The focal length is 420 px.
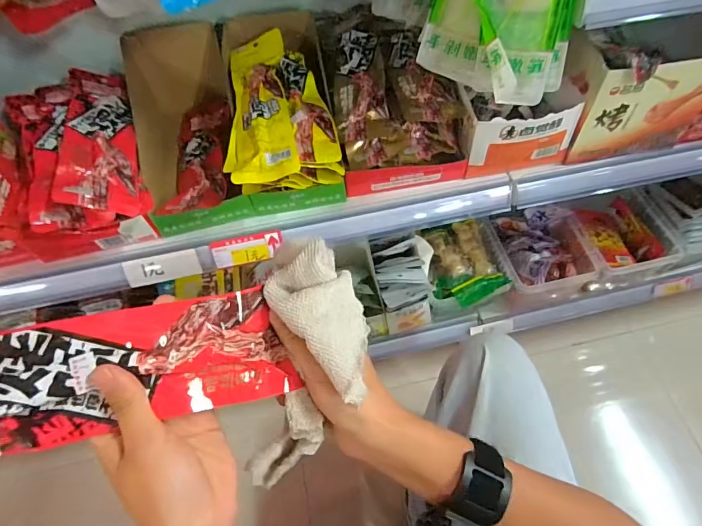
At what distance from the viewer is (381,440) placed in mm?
282

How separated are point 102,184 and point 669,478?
126.8cm

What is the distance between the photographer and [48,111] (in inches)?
21.37

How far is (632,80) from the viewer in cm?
46.8

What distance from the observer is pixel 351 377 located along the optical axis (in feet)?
0.835

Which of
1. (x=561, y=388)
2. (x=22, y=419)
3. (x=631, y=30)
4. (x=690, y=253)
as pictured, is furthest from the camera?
(x=561, y=388)

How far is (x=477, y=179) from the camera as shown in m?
0.568

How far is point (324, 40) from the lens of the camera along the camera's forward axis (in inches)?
24.06

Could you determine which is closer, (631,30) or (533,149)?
(533,149)

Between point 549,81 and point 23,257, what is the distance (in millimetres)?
640

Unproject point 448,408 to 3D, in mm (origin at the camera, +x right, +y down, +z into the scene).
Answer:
(120, 179, 513)

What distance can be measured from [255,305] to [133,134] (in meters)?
0.382

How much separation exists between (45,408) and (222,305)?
105 millimetres

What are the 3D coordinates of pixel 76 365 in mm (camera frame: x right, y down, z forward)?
(-153, 57, 246)

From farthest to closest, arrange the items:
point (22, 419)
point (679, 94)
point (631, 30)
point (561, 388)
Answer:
point (561, 388), point (631, 30), point (679, 94), point (22, 419)

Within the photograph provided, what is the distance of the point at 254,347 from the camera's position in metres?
0.273

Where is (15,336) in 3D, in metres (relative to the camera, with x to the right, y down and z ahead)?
(-0.186, 0.041, 0.246)

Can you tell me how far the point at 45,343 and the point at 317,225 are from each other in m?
0.358

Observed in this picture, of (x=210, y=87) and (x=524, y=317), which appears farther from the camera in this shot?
(x=524, y=317)

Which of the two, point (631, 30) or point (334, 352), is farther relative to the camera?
point (631, 30)

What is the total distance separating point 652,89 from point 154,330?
1.927 feet

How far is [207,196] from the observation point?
54.4 centimetres

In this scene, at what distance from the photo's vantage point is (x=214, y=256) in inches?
21.70
